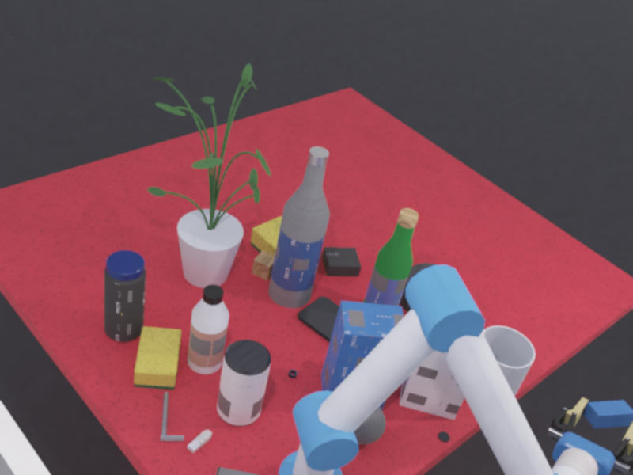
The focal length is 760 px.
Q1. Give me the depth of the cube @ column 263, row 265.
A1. 135 centimetres

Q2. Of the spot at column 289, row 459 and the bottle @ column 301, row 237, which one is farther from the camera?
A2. The bottle @ column 301, row 237

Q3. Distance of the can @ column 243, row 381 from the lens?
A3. 105 centimetres

